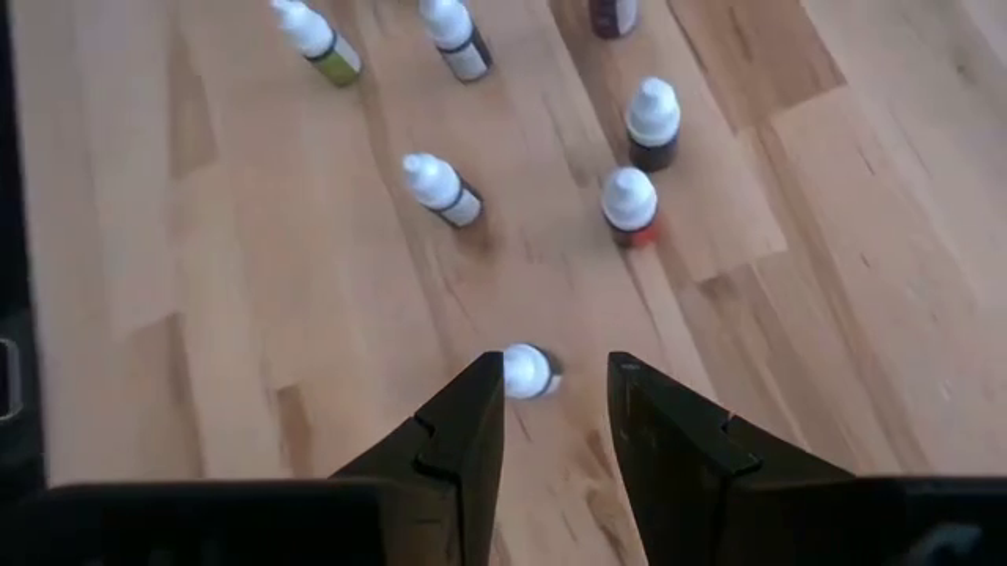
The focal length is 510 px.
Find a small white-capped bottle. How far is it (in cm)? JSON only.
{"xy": [527, 373], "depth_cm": 15.6}
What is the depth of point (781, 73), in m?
0.195
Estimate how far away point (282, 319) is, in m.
0.233
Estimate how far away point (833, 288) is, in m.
0.176
